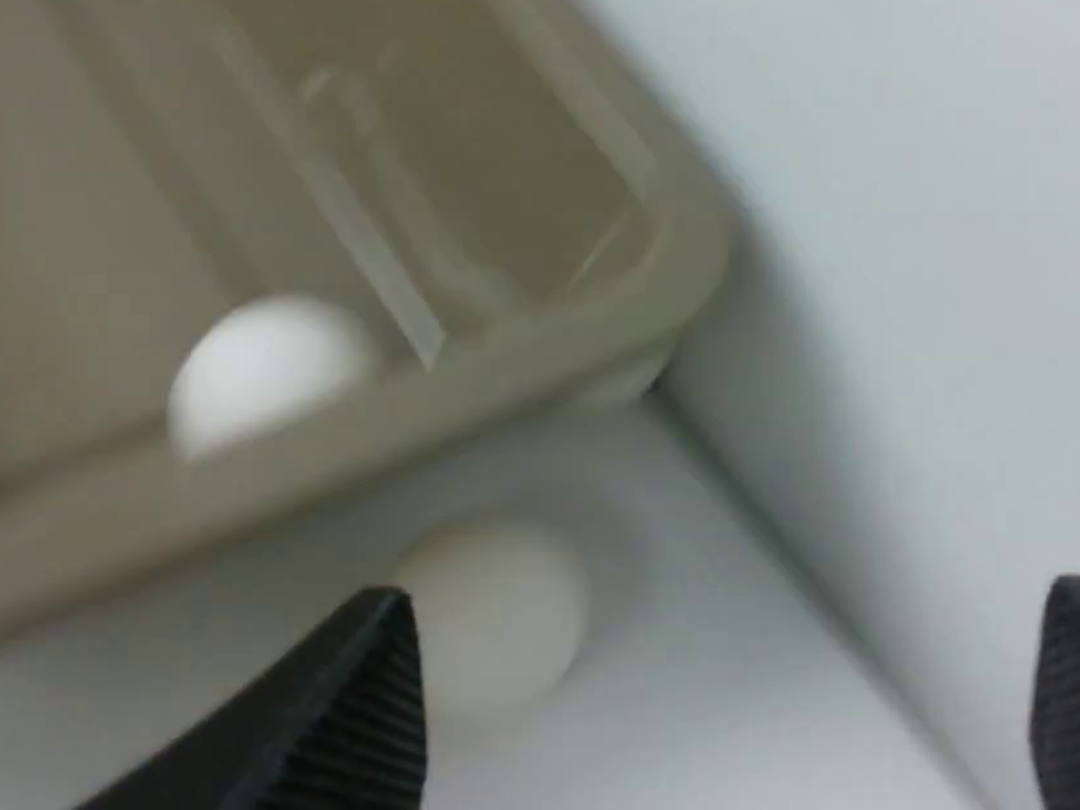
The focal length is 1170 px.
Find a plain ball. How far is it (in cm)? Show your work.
Pixel: (496, 582)
Opposite edges: (476, 523), (524, 710)
Span in pixels = sqrt((524 - 476)**2 + (710 - 523)**2) = 193 px
Actual span ~ 4.4 cm
Depth = focal length * actual span / span in pixels = 1170 * 4.4 / 193 = 26.7 cm
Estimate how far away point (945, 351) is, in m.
0.23
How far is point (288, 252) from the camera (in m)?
0.30
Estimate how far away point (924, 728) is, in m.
0.29
